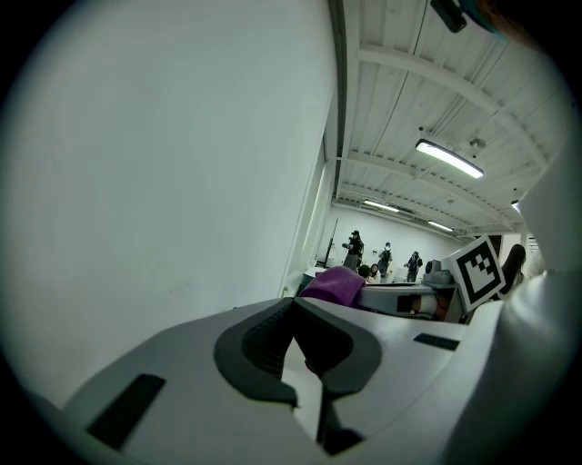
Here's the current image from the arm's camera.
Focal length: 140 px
**Question:** What's the depth of the surface at (250, 161) in this frame?
**Answer:** The surface at (250, 161) sits about 29.5 cm away.

**Question:** The surface at (276, 204) is how far from the camera?
**Answer:** Around 49.8 cm.

**Question:** Let me know the depth of the surface at (345, 193).
**Answer:** It's 436.3 cm away.

